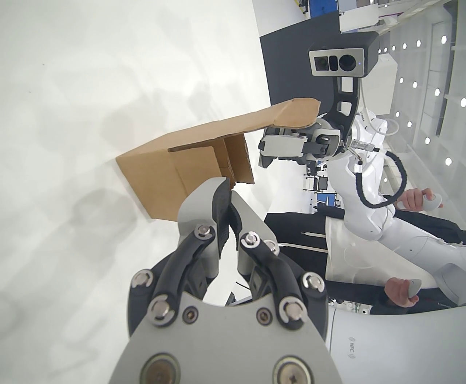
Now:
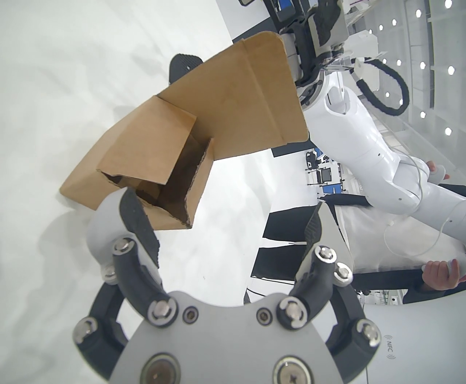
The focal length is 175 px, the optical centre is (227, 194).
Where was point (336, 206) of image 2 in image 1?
[327, 217]
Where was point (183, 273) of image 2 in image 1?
hidden
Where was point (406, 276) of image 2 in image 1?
[378, 291]
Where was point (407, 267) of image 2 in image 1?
[380, 283]
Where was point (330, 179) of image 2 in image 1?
[325, 188]
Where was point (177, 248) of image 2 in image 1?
hidden
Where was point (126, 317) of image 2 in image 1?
hidden
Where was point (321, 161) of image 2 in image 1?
[320, 169]
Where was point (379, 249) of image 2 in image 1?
[358, 262]
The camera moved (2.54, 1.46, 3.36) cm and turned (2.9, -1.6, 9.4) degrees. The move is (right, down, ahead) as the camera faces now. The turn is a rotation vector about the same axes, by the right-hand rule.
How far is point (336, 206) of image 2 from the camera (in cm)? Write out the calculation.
Match in image 1: (327, 217)
Lens distortion: small
With the camera's turn undone = (327, 217) rotated by (-2.9, 1.6, -9.4) degrees = (337, 209)
Parallax in y = 209 − 206 = 3 px, too small to triangulate
Estimated depth ≈ 75.8 cm
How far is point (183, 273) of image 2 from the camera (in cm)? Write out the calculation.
Match in image 1: hidden, so can't triangulate
Estimated depth ≈ 23.0 cm
